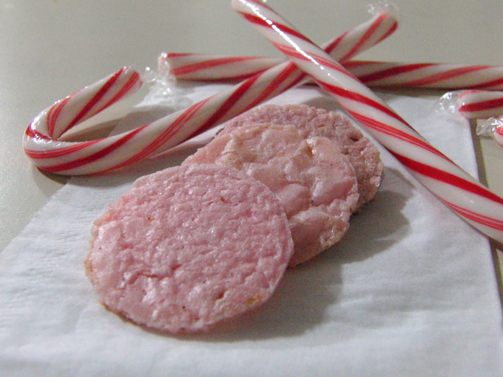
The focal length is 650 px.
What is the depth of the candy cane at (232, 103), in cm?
21.3
